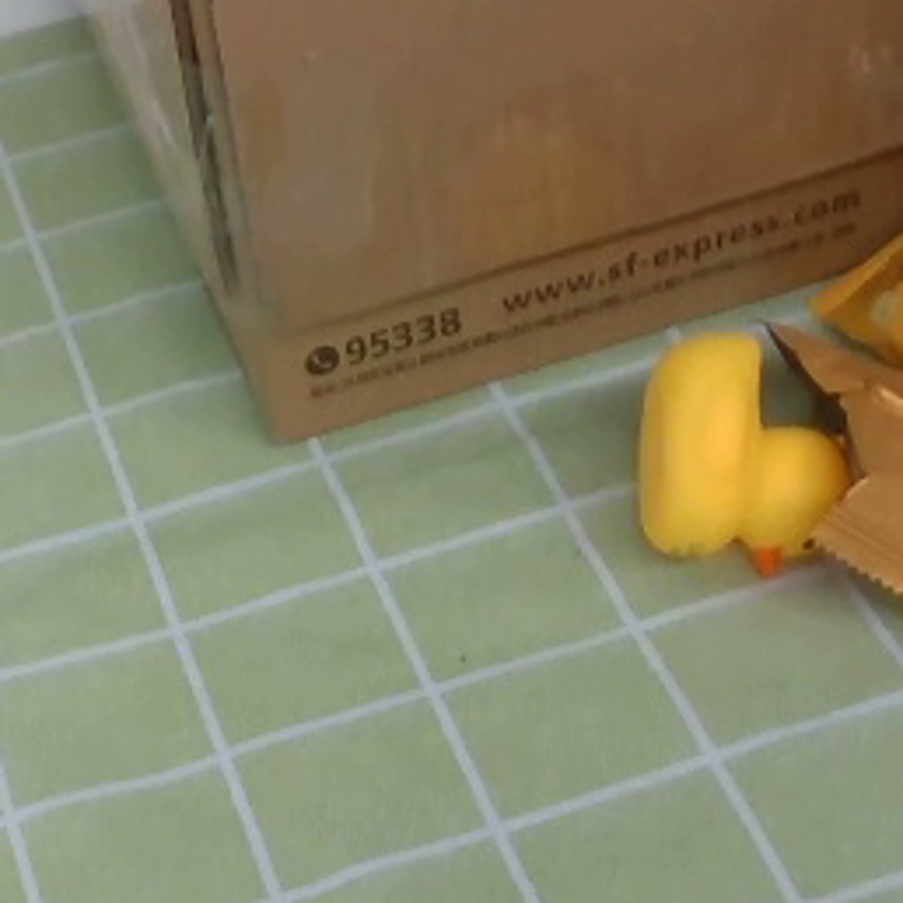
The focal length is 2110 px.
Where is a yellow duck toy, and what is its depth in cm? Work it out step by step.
Location: (726, 477)
Edges: (745, 334), (745, 540)
Size in pixels = 540 - 334 = 206 px
Real size ~ 4.9 cm
Depth = focal length * real size / size in pixels = 2110 * 4.9 / 206 = 50.2 cm
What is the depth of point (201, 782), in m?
0.46
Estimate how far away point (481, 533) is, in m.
0.50
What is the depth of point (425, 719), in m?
0.46
